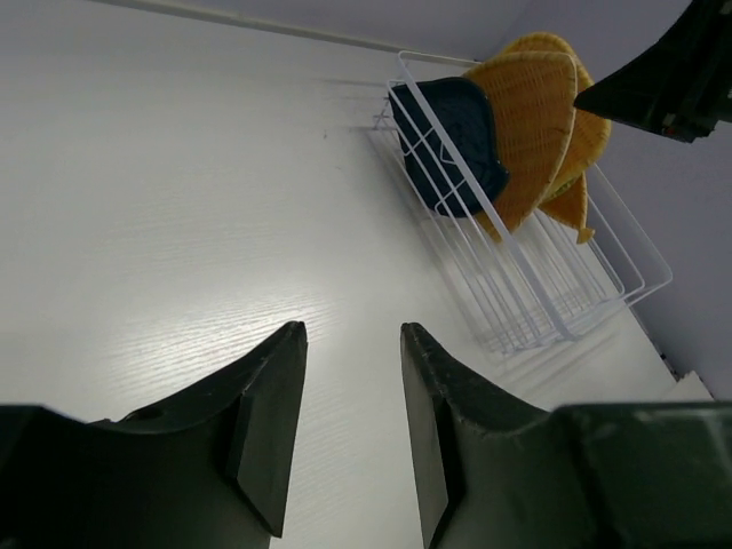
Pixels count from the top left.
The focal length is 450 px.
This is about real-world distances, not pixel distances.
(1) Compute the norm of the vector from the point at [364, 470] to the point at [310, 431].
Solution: Roughly 59 millimetres.
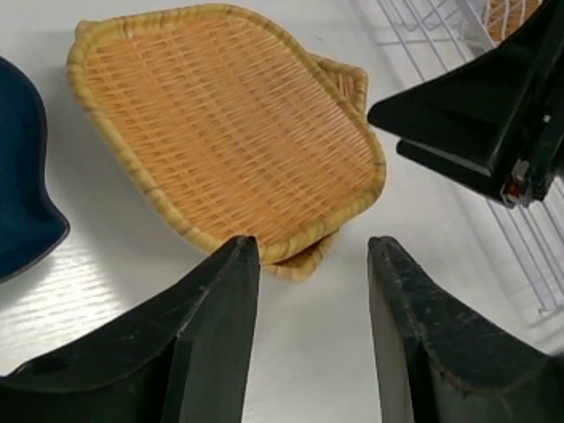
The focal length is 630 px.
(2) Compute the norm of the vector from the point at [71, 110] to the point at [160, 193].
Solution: Roughly 116 millimetres.
